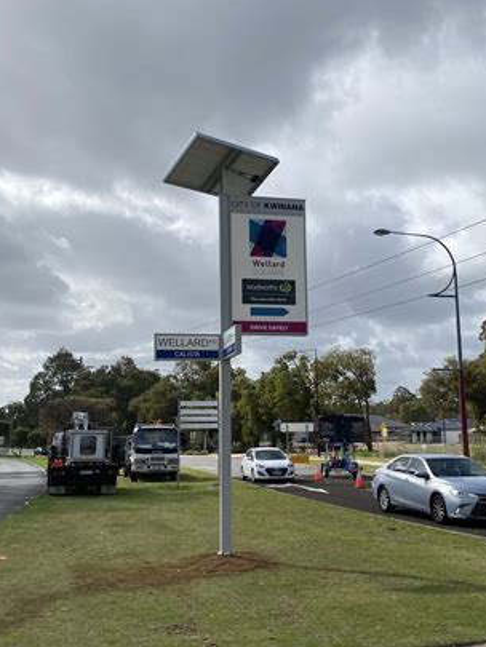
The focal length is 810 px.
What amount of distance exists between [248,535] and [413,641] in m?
6.88

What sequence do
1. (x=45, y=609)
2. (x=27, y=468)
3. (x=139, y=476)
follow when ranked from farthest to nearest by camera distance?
(x=27, y=468) > (x=139, y=476) > (x=45, y=609)

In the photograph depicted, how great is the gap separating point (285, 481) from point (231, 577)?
78.7 feet

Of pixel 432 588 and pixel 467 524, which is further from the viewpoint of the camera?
pixel 467 524

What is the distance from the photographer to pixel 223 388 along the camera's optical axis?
10.1 meters

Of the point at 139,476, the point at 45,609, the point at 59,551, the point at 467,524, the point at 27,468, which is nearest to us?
the point at 45,609

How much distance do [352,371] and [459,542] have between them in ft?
216

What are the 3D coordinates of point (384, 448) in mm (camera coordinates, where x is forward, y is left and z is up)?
(61606, -10861, -9576)

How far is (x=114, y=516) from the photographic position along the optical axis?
16991 millimetres

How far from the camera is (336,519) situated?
15.6 meters

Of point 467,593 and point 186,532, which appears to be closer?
point 467,593

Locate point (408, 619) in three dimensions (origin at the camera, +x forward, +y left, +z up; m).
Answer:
(6.65, -1.38, -2.46)

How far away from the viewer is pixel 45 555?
11151mm

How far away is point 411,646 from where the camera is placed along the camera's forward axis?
580cm

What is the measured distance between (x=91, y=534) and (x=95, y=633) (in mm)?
7363

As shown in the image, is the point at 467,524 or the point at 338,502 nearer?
the point at 467,524

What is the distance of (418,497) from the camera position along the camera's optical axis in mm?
16261

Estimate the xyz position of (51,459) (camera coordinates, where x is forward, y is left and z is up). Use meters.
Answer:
(26.65, 6.18, -4.42)

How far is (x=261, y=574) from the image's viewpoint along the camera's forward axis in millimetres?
8923

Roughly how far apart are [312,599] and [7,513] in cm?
1376

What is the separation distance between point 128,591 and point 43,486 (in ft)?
86.3

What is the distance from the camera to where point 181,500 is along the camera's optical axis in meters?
21.1

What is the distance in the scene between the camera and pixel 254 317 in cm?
1009
